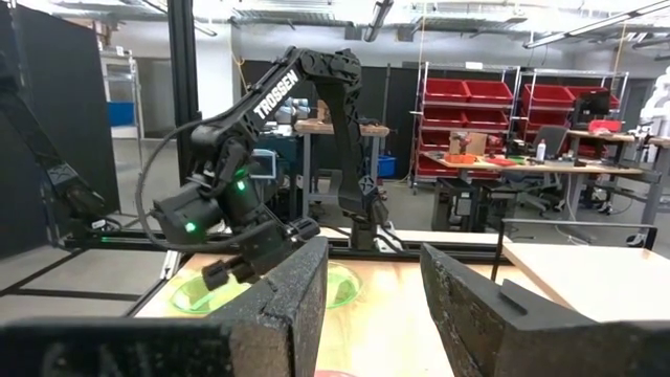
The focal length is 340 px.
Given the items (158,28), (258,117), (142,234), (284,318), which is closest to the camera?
(284,318)

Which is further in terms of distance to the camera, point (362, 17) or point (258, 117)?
point (362, 17)

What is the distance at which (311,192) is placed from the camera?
305.7cm

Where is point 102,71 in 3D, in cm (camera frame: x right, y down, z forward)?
(-208.1, -105.2, 298.8)

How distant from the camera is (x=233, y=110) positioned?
45.5cm

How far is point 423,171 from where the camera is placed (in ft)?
12.511

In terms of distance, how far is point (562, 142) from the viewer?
3.363 m

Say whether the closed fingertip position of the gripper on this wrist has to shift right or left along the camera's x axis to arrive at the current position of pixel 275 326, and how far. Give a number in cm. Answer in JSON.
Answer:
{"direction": "left", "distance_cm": 2.1}

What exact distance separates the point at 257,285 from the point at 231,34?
17.224 feet

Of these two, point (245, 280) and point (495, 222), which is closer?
point (245, 280)

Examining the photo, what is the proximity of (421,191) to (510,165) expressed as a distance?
1.558m

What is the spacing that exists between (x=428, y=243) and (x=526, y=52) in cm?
504.6

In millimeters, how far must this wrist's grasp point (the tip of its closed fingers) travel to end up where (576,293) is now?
322

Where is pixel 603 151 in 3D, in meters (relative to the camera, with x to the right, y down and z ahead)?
(2.843, -0.415, 3.584)

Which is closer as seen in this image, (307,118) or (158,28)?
(307,118)

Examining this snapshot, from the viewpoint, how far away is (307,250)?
0.095 meters

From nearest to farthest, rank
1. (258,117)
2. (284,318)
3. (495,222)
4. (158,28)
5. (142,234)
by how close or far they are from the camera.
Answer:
(284,318) < (258,117) < (142,234) < (495,222) < (158,28)

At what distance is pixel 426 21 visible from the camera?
463.2 cm

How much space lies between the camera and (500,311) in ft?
0.202

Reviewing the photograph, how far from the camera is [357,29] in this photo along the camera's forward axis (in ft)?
15.758

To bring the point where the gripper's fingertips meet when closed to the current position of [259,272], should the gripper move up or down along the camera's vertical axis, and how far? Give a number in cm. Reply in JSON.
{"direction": "down", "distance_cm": 8.9}

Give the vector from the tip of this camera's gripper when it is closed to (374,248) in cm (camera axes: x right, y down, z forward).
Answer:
(7.0, 10.6, 61.5)

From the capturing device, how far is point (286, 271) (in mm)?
80

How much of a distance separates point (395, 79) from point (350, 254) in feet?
13.896

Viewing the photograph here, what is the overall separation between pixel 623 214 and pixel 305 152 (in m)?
3.388

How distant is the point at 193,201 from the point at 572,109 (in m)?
4.641

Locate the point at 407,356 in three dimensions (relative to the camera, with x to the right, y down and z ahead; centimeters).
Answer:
(9.3, 21.6, 44.0)
